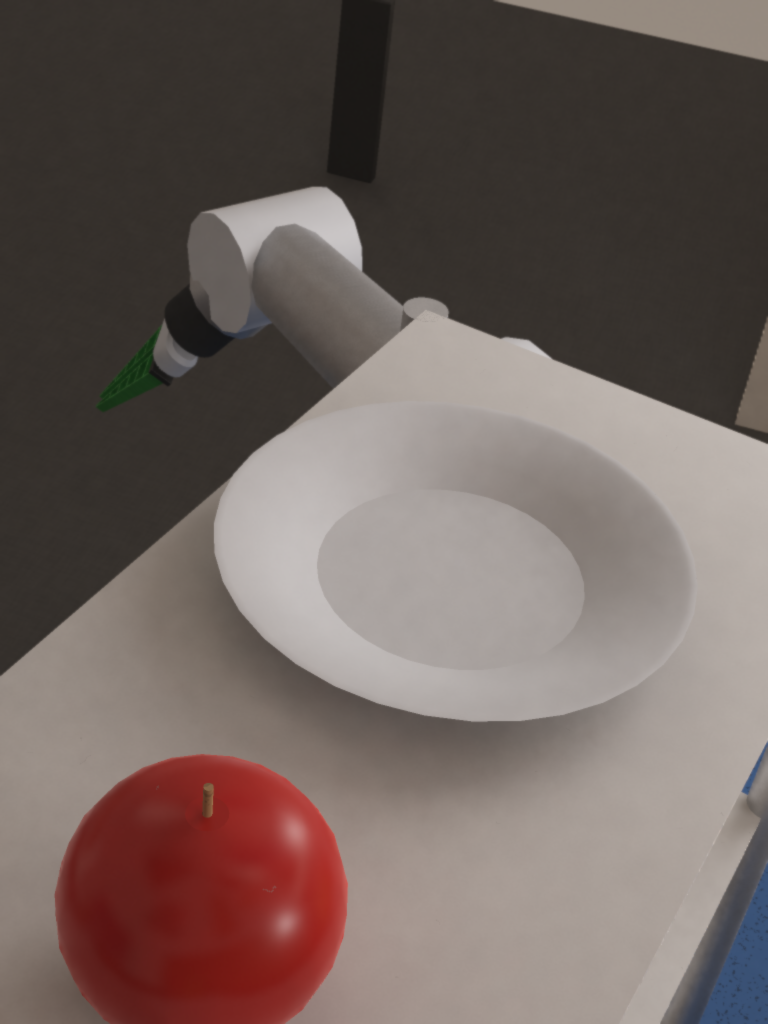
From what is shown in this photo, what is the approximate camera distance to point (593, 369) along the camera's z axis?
3.350 metres

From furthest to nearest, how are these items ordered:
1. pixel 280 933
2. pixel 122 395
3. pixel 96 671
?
pixel 122 395 → pixel 96 671 → pixel 280 933

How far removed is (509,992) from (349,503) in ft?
0.699

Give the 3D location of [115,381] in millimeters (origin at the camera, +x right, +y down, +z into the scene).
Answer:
(-261, -127, 1468)

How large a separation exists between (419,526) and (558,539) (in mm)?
54

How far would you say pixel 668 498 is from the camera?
613 millimetres

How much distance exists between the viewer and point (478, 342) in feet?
2.261

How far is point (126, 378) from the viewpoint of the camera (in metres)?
1.443

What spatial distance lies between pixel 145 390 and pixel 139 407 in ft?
5.473

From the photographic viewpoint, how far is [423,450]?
0.602 m

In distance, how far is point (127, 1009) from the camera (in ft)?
1.209

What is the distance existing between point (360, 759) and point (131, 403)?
264.7 centimetres

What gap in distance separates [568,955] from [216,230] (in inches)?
36.72

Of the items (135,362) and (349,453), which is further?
(135,362)

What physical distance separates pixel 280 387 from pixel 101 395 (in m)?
1.692

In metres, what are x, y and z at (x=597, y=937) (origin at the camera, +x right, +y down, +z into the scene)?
(0.063, 0.125, 0.444)

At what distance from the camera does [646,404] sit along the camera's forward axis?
66.4cm

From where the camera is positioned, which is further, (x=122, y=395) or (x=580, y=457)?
(x=122, y=395)

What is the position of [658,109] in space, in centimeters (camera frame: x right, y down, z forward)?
(81.5, -119.6, 448.7)

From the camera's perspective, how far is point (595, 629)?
53.6 centimetres

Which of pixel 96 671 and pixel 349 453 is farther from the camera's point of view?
pixel 349 453

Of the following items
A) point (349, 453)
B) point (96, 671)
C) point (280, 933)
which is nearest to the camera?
point (280, 933)

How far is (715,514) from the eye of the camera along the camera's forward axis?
0.608 meters
